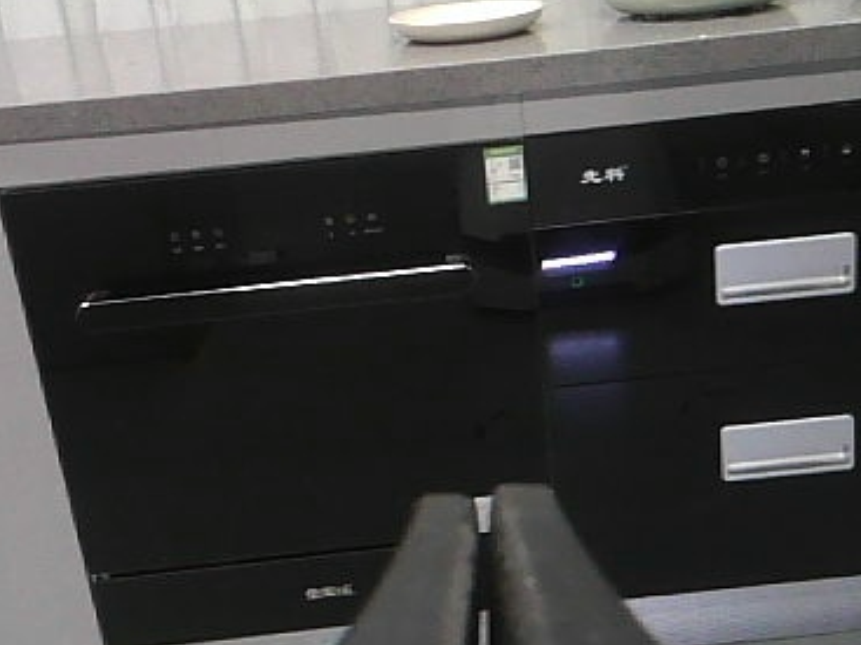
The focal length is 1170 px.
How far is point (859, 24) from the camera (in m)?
1.256
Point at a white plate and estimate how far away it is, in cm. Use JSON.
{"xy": [486, 19], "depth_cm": 136.6}
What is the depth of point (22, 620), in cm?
147.1
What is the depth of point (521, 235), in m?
1.337
